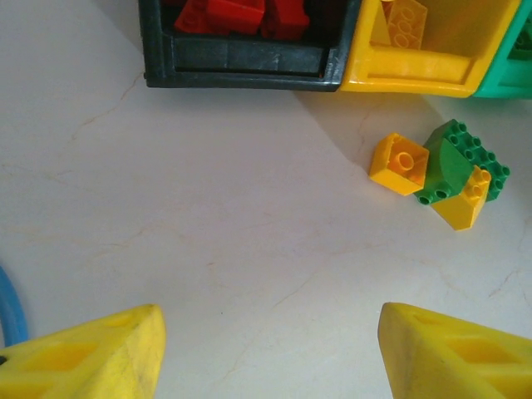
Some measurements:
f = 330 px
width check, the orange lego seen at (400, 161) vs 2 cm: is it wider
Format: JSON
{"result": true}
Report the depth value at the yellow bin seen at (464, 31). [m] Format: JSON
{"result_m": 0.246}
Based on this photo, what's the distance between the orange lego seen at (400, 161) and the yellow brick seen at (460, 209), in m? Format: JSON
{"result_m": 0.055}
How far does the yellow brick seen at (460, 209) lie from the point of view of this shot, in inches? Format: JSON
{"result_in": 9.1}
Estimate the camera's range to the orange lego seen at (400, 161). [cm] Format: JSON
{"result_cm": 23.1}
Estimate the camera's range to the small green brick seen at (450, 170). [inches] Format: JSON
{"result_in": 8.7}
